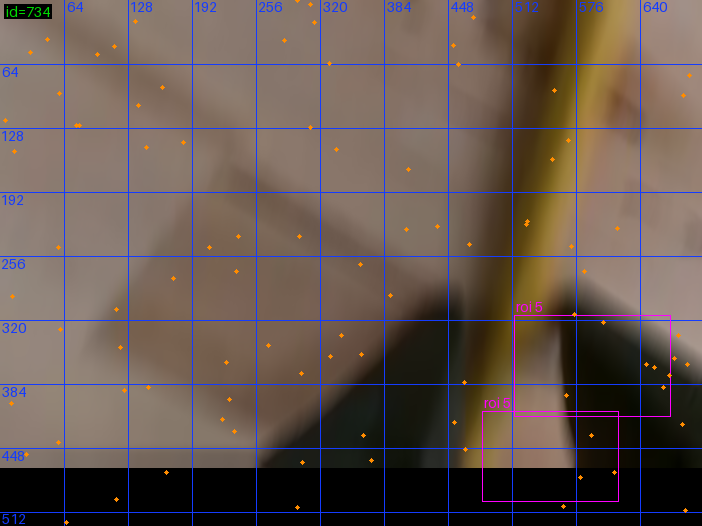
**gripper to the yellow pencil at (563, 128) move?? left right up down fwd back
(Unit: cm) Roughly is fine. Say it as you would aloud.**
one centimetre right, then three centimetres up, then zero centimetres back

